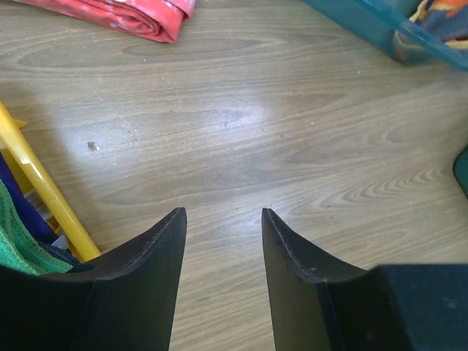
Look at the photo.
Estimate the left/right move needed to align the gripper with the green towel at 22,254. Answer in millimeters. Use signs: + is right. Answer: -122
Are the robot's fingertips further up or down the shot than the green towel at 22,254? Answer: up
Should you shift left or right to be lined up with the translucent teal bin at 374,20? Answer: right
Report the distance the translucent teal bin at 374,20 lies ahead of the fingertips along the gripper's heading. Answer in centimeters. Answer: 25.8
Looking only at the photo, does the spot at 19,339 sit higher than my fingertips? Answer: no
